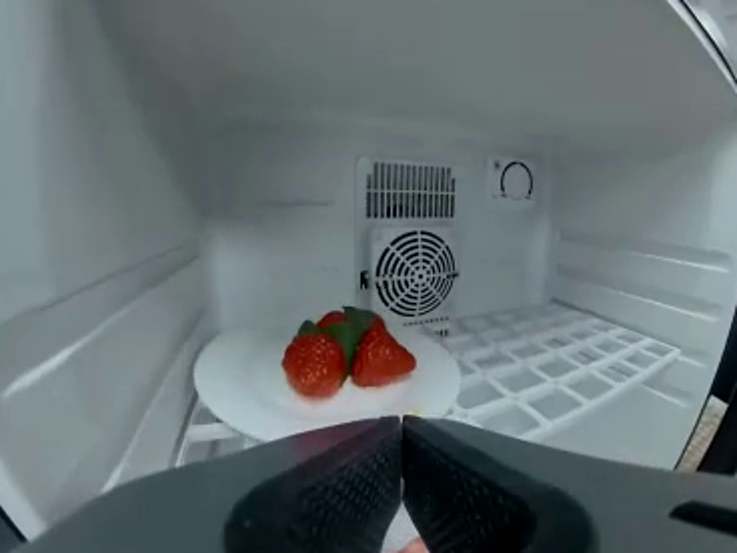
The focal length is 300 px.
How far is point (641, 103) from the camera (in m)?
0.151
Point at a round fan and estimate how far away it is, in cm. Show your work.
Position in the image: (417, 271)
Opposite edges: (394, 313), (433, 235)
Apparent size = sqrt((433 - 394)^2 + (313 - 235)^2) = 87 px
Real size ≈ 8.0 cm
Distance from the camera = focal length * real size / apparent size = 300 * 8.0 / 87 = 27.6 cm
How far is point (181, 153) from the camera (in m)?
0.142
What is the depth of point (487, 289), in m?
0.312
